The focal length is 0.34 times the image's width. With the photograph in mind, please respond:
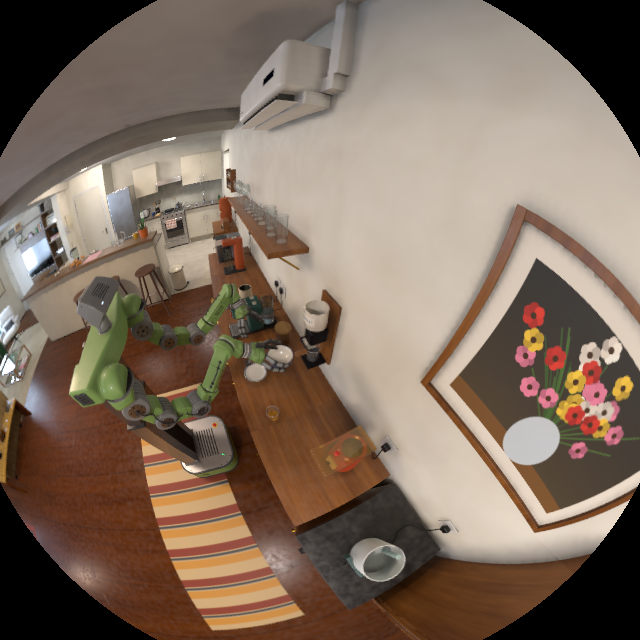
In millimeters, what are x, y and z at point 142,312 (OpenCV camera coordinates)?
(-741, -31, 690)

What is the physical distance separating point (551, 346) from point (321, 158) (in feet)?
2.919

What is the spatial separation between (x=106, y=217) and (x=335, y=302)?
18.944ft

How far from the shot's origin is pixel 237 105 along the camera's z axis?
141.5 cm

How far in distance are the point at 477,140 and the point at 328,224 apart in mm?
606

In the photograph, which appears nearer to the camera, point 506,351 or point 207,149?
point 506,351

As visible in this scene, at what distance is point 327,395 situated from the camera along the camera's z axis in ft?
3.658

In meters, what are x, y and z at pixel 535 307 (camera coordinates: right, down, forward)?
(0.361, -0.021, 0.233)

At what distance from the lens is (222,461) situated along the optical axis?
123.3cm

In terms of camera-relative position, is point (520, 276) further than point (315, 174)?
No

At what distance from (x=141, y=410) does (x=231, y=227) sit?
3.083m

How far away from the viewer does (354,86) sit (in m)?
0.378

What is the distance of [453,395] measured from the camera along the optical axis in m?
0.439

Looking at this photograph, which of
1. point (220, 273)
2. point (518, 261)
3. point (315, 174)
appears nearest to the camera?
point (518, 261)

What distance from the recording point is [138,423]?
675 mm

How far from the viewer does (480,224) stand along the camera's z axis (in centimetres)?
29.8

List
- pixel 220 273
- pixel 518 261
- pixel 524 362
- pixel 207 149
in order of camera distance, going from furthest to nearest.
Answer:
pixel 207 149, pixel 220 273, pixel 524 362, pixel 518 261

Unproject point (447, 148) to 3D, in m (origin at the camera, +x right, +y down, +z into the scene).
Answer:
(0.257, -0.346, 0.284)

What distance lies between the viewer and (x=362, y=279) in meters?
0.685

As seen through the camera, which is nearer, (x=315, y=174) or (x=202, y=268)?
(x=315, y=174)

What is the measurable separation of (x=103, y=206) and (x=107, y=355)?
5425 millimetres

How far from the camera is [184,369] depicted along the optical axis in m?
2.034

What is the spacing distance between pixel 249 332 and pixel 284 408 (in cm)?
57.7
